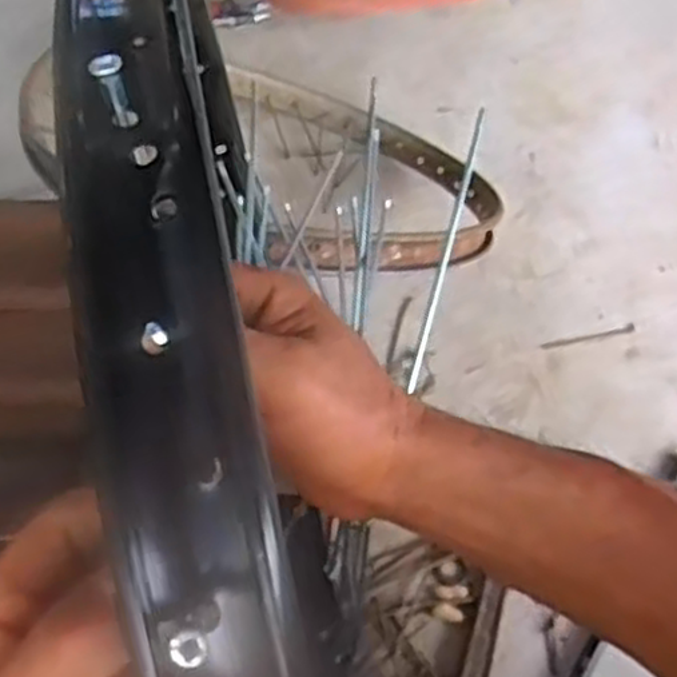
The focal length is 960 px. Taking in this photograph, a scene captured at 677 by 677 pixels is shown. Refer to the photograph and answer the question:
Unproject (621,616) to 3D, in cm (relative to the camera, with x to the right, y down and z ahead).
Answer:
(10.5, 10.2, 36.6)

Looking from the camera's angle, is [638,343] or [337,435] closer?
[337,435]

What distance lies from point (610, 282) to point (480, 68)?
411 millimetres

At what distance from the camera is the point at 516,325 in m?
1.209

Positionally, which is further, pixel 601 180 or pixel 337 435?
pixel 601 180

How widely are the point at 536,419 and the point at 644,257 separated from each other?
0.280 metres

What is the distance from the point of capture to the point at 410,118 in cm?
134.7

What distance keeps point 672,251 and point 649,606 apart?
92.0cm

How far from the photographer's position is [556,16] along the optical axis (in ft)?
4.898

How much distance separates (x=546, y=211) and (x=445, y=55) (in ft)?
1.082

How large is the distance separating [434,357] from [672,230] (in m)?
0.386

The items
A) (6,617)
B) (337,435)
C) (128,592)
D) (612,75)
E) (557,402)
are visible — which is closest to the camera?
(128,592)

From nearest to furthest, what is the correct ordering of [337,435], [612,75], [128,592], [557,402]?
1. [128,592]
2. [337,435]
3. [557,402]
4. [612,75]

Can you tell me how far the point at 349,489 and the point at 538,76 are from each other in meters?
1.153

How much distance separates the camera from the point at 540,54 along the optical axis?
142.7 cm

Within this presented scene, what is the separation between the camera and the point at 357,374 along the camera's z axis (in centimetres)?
35.3

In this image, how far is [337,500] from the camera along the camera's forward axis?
1.236 ft

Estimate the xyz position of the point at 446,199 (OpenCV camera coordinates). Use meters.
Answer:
(0.139, -0.179, 1.230)

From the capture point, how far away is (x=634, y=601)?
36.2 cm

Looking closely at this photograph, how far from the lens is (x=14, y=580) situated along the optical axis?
285 mm

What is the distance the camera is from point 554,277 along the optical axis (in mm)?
1200

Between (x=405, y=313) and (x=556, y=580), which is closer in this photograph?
(x=556, y=580)

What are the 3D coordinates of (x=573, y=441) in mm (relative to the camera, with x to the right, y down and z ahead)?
(254, 110, 1055)
